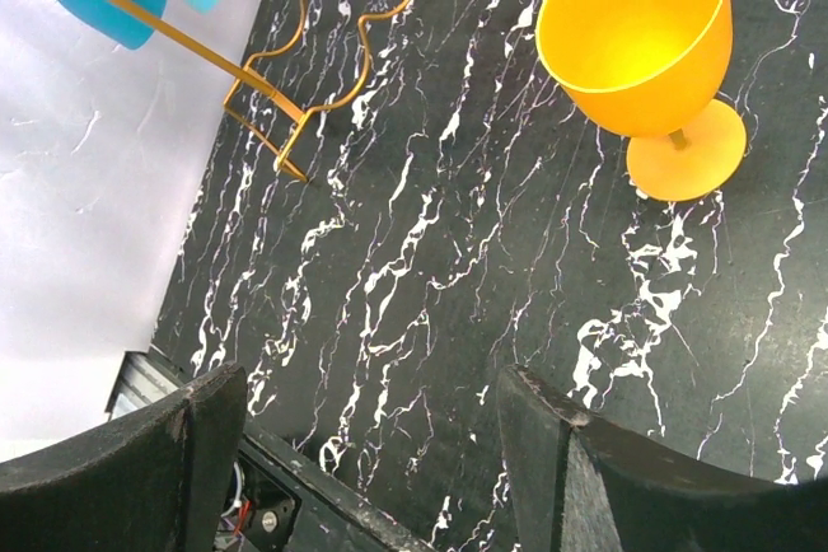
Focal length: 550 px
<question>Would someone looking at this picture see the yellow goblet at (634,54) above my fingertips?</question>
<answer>Yes.</answer>
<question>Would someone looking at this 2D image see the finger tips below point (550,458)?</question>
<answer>No.</answer>
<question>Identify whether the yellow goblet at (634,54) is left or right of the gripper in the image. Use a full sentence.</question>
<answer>In this image, the yellow goblet at (634,54) sits on the gripper's right.</answer>
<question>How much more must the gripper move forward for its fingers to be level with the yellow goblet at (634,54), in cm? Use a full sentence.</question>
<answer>Measured along the approach axis, the fingertips are short of the yellow goblet at (634,54) by 22 centimeters.</answer>
